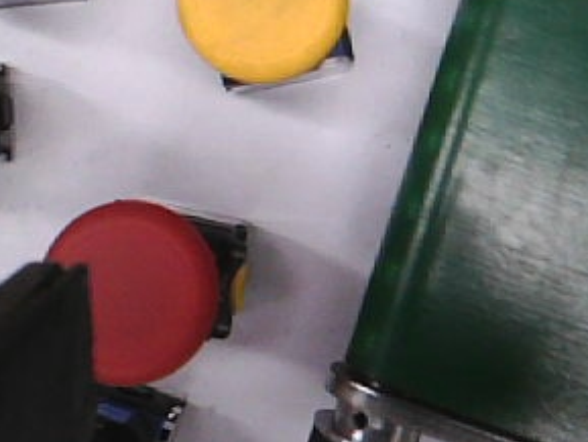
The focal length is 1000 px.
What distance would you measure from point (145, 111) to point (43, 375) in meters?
0.19

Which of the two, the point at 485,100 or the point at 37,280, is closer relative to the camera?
the point at 37,280

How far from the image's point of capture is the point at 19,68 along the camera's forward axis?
0.958ft

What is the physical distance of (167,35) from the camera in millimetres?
290

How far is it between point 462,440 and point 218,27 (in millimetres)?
103

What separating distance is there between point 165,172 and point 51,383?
18.5cm

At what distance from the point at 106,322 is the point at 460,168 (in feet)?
0.27

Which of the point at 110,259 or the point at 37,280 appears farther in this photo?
the point at 110,259

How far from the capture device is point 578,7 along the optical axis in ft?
0.71

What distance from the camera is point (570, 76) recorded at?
8.51 inches

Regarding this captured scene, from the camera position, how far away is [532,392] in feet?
0.72

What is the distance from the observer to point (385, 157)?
0.945 ft

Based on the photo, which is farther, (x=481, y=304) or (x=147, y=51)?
(x=147, y=51)

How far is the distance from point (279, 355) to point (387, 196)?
5.4 cm

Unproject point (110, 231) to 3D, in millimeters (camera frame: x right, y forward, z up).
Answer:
(-39, 216, -2)

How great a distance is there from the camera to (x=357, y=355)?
0.23m

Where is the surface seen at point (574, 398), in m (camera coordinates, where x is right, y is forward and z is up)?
(0.060, 0.219, -0.038)

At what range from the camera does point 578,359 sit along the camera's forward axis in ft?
0.72

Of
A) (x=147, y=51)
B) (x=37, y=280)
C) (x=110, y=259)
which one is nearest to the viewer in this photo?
(x=37, y=280)

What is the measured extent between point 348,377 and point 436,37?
11.1 cm

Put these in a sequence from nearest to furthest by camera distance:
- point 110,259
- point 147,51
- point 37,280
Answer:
point 37,280 < point 110,259 < point 147,51

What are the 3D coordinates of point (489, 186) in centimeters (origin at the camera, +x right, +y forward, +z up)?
(4.3, 21.8, 0.7)

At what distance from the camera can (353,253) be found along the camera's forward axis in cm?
29.0
